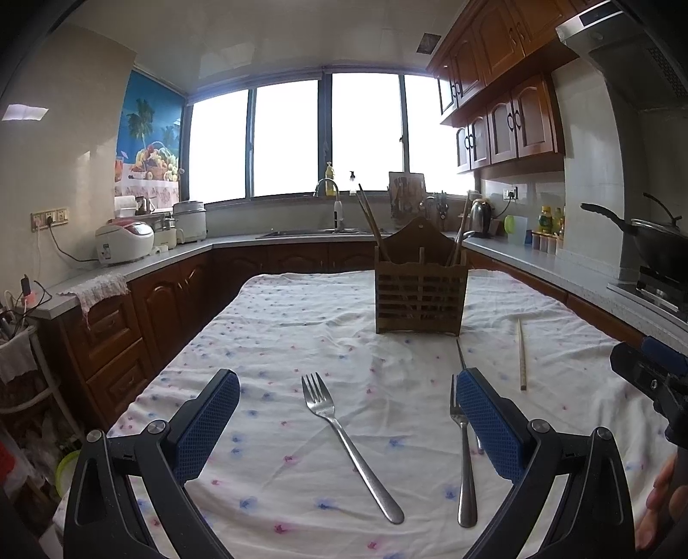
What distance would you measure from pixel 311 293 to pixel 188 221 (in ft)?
4.82

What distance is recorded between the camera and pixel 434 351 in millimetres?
364

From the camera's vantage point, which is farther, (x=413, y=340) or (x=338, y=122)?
(x=338, y=122)

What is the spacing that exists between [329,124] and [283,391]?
219.6 centimetres

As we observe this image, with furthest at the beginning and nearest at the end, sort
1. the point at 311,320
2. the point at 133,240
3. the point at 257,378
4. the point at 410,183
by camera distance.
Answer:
the point at 410,183 > the point at 133,240 > the point at 311,320 > the point at 257,378

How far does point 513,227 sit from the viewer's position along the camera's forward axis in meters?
1.22

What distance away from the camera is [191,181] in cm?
197.8

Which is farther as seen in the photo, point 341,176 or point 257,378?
point 341,176

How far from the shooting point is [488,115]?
118.0 centimetres

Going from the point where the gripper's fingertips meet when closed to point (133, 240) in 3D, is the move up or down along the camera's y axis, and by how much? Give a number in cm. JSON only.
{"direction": "up", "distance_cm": 29.8}

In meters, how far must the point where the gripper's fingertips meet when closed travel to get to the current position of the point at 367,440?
0.13

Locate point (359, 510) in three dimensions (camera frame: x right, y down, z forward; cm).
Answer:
(0.8, 15.5, 14.4)

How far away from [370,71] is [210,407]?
253.2 cm

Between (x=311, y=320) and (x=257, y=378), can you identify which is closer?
(x=257, y=378)

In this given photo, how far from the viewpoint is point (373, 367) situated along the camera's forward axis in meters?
0.33

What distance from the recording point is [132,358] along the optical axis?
750mm

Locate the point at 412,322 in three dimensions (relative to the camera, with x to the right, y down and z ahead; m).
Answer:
(0.103, 0.045, 0.417)

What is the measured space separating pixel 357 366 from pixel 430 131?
2.25 m

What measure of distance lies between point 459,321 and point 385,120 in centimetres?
210.1

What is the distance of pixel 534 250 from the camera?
1036 mm

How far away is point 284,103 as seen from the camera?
1808mm

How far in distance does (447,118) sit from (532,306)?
1.75 m

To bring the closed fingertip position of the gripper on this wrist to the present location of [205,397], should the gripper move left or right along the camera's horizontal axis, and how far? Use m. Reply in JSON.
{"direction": "left", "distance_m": 0.049}

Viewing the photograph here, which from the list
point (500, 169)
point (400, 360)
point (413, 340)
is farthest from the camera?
point (500, 169)

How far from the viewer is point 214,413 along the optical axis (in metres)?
0.08

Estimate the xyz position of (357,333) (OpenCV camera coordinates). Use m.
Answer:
(0.014, 0.063, 0.424)

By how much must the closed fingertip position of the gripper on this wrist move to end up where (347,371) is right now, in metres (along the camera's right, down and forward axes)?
(-0.001, 0.062, 0.191)
